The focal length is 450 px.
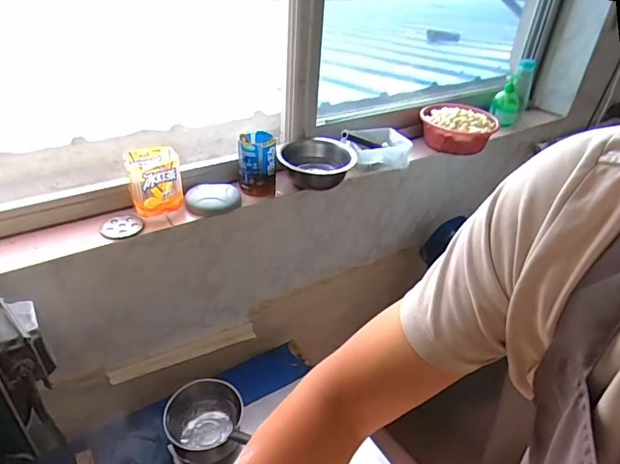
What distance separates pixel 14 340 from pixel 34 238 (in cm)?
30.8

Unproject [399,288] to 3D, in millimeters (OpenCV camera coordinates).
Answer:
(290, 183, 1481)

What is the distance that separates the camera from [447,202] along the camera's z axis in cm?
143.3

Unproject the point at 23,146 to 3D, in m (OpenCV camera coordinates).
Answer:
(-0.682, -0.203, 1.081)

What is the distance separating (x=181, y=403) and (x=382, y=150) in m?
0.772

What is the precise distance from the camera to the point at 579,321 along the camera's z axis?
0.266 meters

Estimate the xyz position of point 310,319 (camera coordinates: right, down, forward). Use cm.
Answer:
(0.3, 25.3, 132.0)

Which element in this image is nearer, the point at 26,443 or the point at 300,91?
the point at 26,443

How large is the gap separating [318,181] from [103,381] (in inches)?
25.99

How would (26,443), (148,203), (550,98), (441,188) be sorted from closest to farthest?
(26,443), (148,203), (441,188), (550,98)

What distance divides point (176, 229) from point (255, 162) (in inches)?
8.91

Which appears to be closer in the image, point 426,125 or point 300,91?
point 300,91

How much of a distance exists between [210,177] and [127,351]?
437mm

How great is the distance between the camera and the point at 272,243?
3.622 feet

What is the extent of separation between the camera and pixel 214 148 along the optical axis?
3.466 ft

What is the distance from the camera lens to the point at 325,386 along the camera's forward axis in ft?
1.265

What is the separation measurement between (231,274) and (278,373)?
27.5cm

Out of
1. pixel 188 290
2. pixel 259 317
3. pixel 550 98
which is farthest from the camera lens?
pixel 550 98

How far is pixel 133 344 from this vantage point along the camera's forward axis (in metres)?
1.027

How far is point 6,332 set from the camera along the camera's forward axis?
26.04 inches

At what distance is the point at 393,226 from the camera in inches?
52.67

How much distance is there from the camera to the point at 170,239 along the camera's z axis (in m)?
0.944
